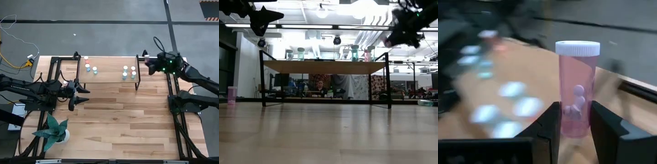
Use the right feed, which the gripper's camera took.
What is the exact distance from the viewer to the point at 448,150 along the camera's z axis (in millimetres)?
38

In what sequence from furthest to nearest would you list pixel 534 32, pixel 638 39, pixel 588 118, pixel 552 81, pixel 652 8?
pixel 534 32 → pixel 652 8 → pixel 638 39 → pixel 552 81 → pixel 588 118

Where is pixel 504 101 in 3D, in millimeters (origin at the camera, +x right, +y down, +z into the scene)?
(-80, 38, 290)

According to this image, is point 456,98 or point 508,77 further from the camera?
point 456,98

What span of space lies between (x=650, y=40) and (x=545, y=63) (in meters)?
1.682

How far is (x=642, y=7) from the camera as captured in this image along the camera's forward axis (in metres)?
1.865

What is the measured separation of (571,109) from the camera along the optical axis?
0.097 metres

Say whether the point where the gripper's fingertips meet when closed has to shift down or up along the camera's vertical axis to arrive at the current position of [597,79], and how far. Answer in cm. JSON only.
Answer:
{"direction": "up", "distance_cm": 2.2}

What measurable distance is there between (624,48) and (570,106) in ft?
5.784

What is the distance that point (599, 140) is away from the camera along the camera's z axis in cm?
7.8

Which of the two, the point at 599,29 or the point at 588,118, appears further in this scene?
the point at 599,29

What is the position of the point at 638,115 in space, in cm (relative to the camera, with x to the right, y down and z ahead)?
(19.8, 7.3, 30.1)

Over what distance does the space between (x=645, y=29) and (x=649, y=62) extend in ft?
1.718

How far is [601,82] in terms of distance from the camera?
0.221m

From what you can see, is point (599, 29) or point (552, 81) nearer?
point (552, 81)

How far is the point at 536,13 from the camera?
3081 millimetres

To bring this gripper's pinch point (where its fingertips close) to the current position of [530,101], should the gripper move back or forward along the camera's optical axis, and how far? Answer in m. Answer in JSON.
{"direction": "forward", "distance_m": 0.153}

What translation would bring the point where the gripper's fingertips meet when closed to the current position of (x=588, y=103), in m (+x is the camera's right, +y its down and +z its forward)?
(0.006, -0.004, -0.010)

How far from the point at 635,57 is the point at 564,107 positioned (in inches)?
65.07

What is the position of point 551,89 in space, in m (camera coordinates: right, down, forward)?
(0.008, 0.013, 0.256)

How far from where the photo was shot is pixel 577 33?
2.124 meters

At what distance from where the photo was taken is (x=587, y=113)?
0.100 metres

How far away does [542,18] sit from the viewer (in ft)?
9.506

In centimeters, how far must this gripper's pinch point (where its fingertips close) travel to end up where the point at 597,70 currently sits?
15.0

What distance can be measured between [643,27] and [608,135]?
2.023m

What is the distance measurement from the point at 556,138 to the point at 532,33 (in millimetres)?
2739

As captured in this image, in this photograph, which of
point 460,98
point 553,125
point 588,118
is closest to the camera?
point 553,125
